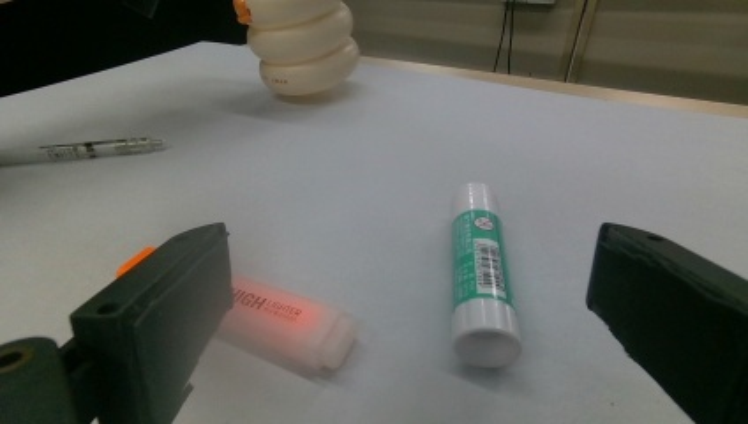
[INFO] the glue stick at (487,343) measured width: 2 centimeters.
